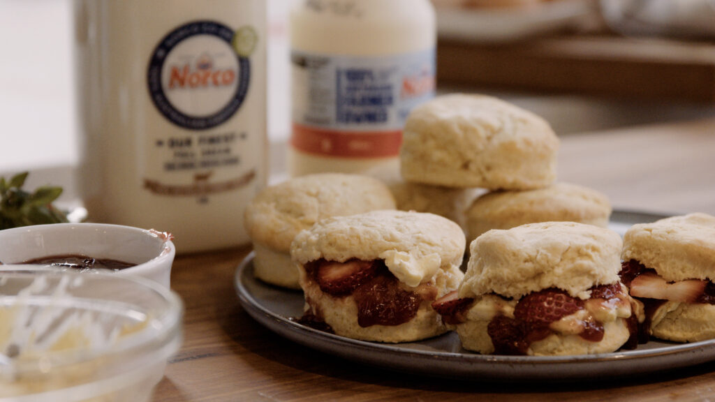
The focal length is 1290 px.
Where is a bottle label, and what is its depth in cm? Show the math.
Pixel: (201, 107)
Edges: (200, 201), (209, 21)
Size in the image = sqrt((209 - 200)**2 + (201 - 21)**2) = 180 px
Actual size ~ 8.7 cm
Depth = focal length * actual size / size in the image = 1290 * 8.7 / 180 = 62.3 cm
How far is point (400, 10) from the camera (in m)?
0.688
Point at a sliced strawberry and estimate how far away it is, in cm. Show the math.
Pixel: (667, 288)
Edges: (630, 285), (703, 291)
Size in the image = sqrt((703 - 630)**2 + (291 - 285)**2) = 73 px
Actual size ~ 2.8 cm
Depth = focal length * actual size / size in the image = 1290 * 2.8 / 73 = 49.5 cm
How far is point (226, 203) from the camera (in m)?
0.640
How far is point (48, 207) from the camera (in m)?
0.577
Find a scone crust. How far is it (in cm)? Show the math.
Pixel: (386, 241)
Edges: (295, 239), (465, 245)
Size in the image = sqrt((465 - 295)**2 + (245 - 239)**2) = 170 px
Actual size ~ 6.7 cm
Depth = focal length * actual size / size in the image = 1290 * 6.7 / 170 = 50.8 cm
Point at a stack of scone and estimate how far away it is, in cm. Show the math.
Pixel: (491, 165)
Edges: (406, 128), (609, 216)
Size in the image = sqrt((609 - 406)**2 + (216 - 128)**2) = 221 px
Actual size ~ 10.1 cm
Depth = focal length * actual size / size in the image = 1290 * 10.1 / 221 = 59.0 cm
